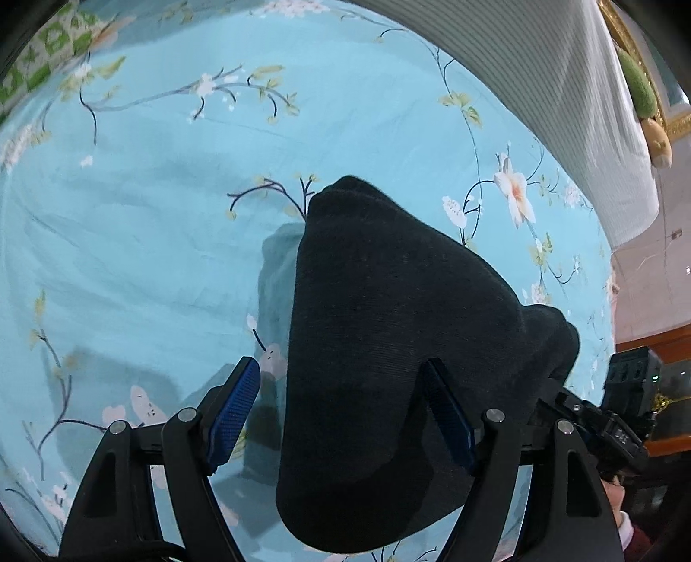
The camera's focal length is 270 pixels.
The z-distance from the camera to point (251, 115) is 15.8 centimeters.
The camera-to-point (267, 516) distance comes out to 11.8 centimeters.
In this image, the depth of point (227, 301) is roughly 13.3 centimeters.
